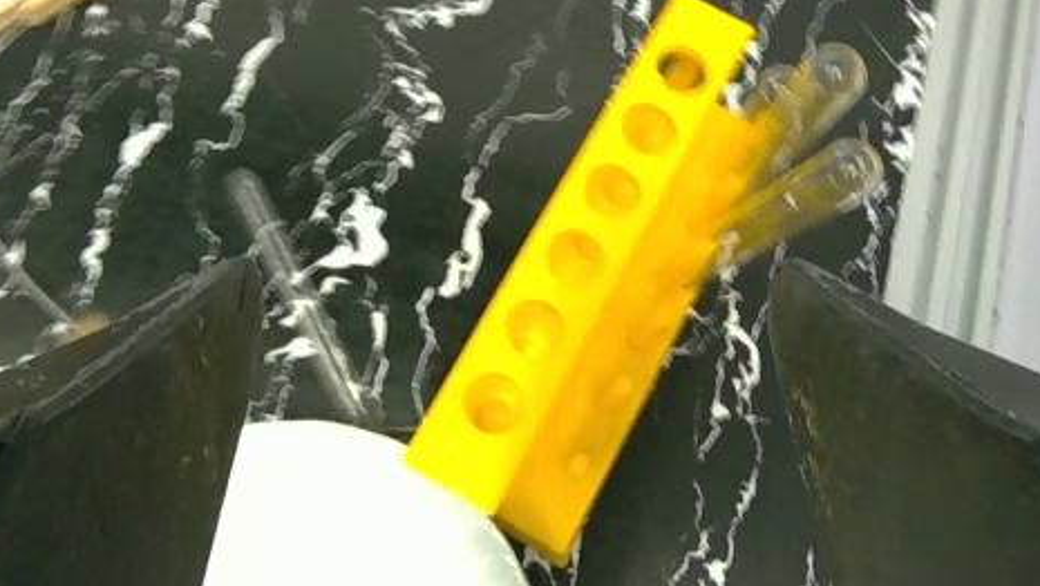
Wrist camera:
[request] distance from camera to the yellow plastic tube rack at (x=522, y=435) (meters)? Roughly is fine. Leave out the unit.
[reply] 0.32
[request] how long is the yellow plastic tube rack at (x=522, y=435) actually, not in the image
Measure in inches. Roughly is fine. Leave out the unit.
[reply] 9
